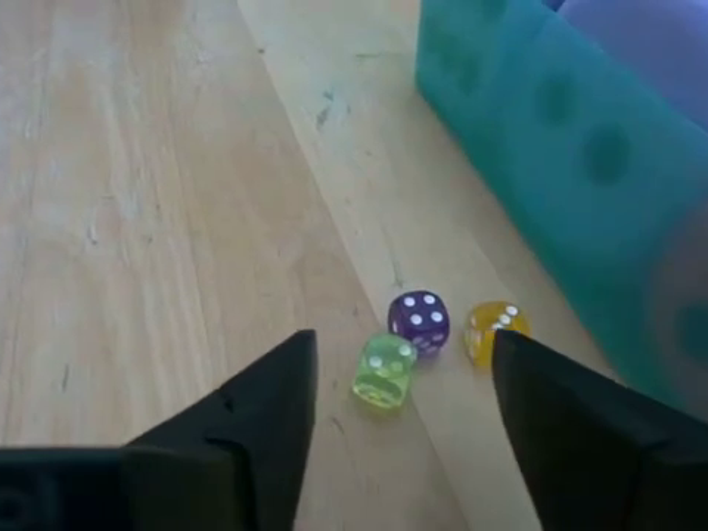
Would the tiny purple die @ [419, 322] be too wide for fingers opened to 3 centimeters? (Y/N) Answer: N
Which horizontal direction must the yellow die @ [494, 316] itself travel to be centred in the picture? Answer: left
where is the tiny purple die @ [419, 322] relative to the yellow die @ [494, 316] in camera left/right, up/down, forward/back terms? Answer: left: 2.2 centimeters, down: 0.1 centimeters, back: 0.6 centimeters
